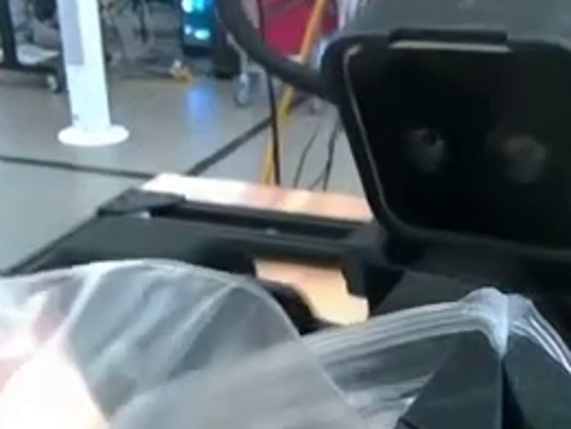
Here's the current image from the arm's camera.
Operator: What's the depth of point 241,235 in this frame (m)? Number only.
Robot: 0.67
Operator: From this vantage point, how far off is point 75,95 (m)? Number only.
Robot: 3.54
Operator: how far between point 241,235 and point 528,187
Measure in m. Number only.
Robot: 0.55
